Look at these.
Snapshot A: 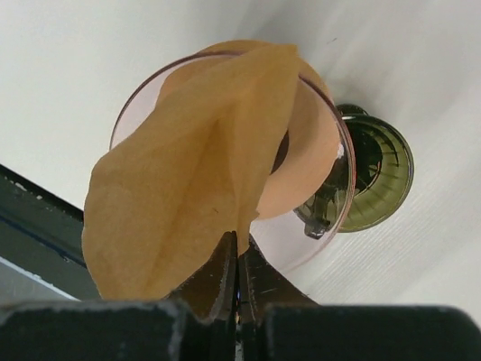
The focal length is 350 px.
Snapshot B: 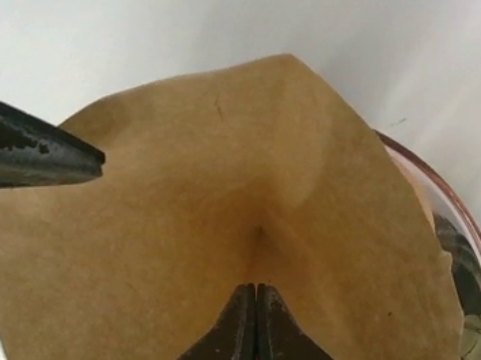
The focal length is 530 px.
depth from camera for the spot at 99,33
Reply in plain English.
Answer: That's 341mm.
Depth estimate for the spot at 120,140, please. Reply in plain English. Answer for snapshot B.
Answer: Depth: 146mm.
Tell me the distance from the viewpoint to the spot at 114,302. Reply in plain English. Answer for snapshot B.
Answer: The spot at 114,302 sits about 146mm away.
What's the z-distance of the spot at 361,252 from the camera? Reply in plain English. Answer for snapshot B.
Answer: 136mm or so.
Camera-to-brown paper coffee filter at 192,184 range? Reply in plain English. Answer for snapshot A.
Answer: Somewhere near 167mm.
